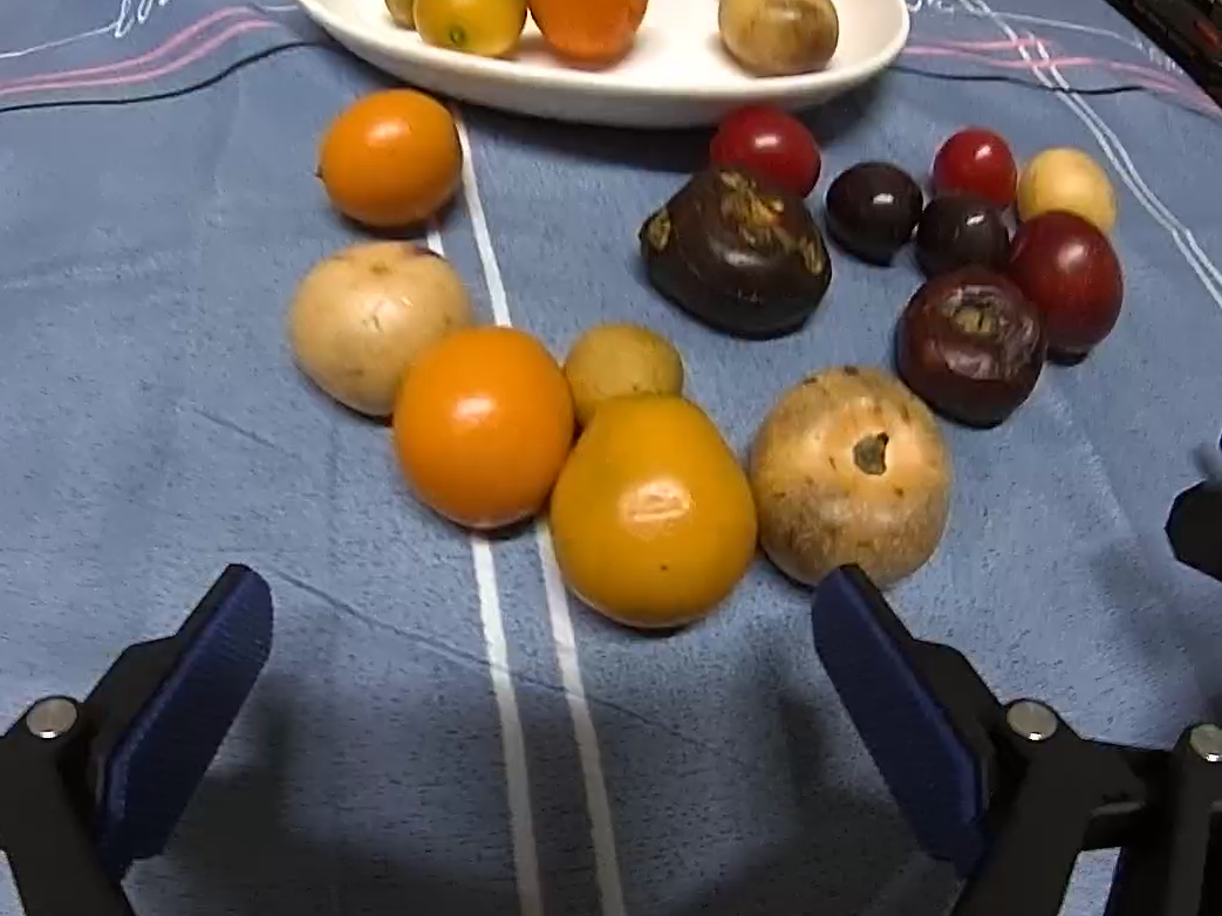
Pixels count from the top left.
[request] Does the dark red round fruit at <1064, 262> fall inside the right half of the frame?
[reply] yes
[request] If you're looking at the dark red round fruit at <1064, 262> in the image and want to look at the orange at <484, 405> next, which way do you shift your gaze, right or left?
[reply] left
